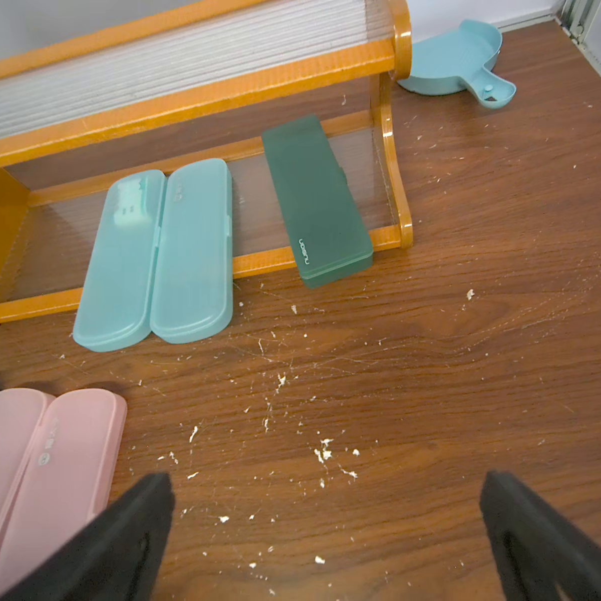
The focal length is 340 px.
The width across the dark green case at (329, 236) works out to 71 mm.
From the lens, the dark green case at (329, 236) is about 317 mm away.
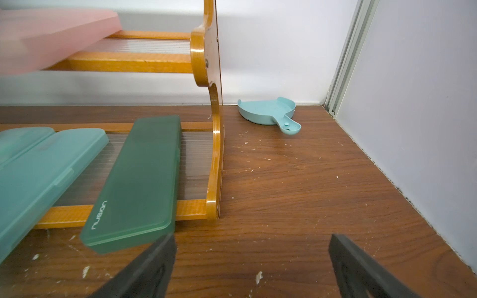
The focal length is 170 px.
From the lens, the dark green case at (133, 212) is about 161 mm away.
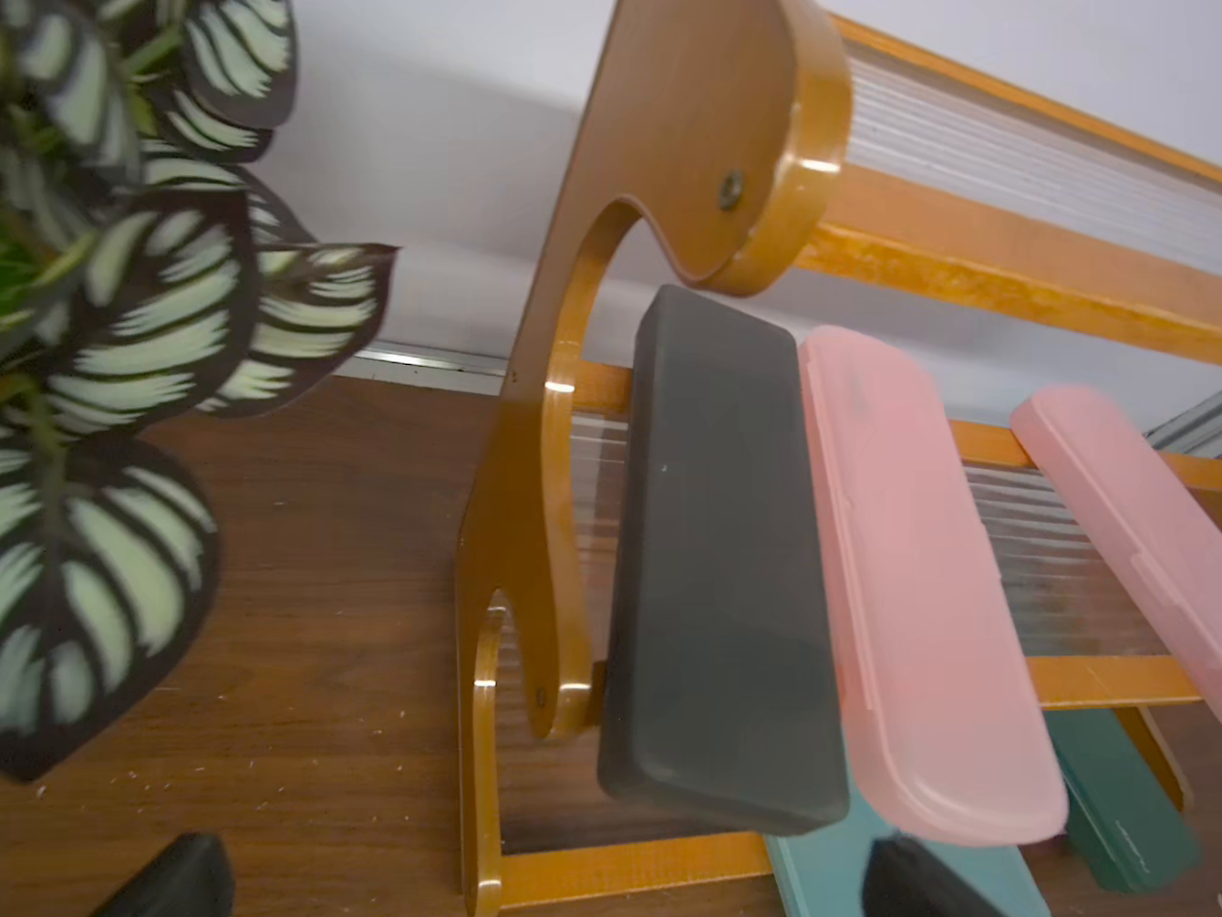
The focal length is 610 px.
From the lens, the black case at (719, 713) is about 182 mm away.
